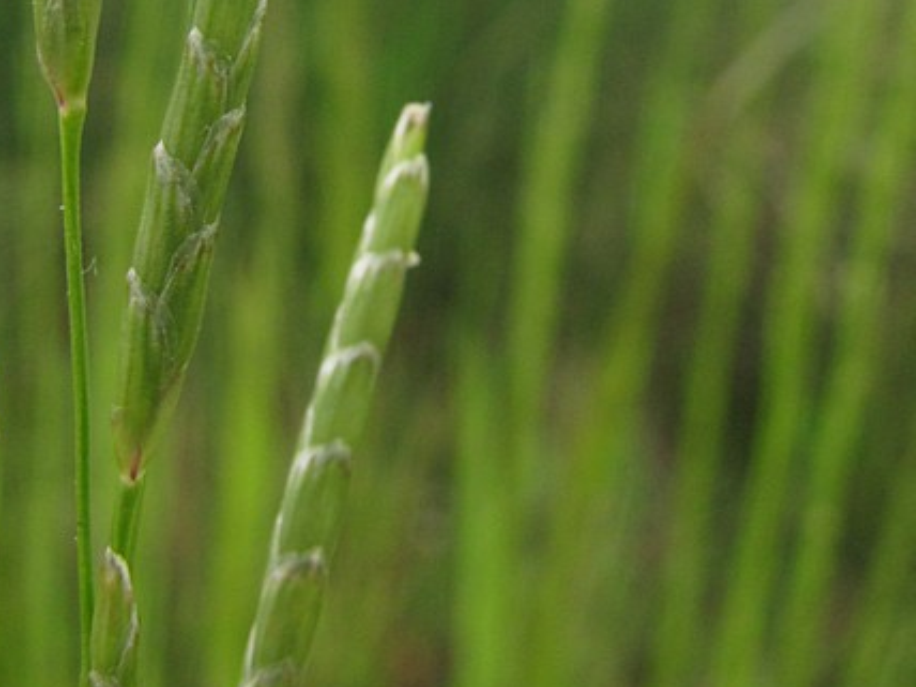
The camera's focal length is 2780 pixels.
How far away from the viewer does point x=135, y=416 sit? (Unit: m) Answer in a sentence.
The z-distance from the camera to point x=135, y=416 is 0.06 m.
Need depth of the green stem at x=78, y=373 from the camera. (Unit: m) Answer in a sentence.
Seen from the camera, the green stem at x=78, y=373 lies at a depth of 0.06 m.
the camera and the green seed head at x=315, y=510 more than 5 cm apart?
Yes
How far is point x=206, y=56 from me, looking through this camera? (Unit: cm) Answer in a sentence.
From where the picture was taken, point x=206, y=56 is about 6 cm away.
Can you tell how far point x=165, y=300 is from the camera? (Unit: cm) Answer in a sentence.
Point x=165, y=300 appears at a camera distance of 6 cm.
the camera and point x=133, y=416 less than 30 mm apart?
No
